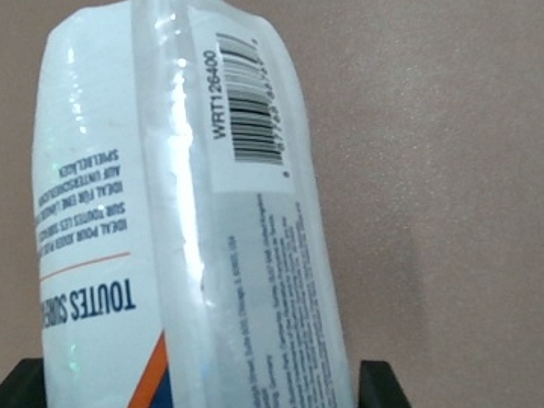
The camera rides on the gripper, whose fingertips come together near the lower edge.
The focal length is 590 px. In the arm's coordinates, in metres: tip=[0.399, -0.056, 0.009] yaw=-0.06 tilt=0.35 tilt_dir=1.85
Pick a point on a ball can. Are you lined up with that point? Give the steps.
Ball can: pixel (185, 293)
Going straight down, the gripper lands at: (205, 400)
Error right in the picture: about 0.008 m, after correcting for the viewing angle (in raw pixels, the point is left of the landing spot)
Error up in the picture: about 0.027 m
Picture right, in the arm's axes = (cos(yaw), sin(yaw)) = (cos(-0.06), sin(-0.06)) = (0.998, -0.060)
Picture up, in the arm's axes = (-sin(yaw), cos(yaw)) = (0.060, 0.998)
Move = error right * picture right + error up * picture up = 0.008 * (0.998, -0.060) + 0.027 * (0.060, 0.998) = (0.010, 0.026) m
Target = tip + move = (0.399, -0.056) + (0.010, 0.026) = (0.409, -0.030) m
Distance to move = sqrt(0.010^2 + 0.026^2) = 0.028 m
Lined up (within 0.02 m)? 0.028 >= 0.02, so no
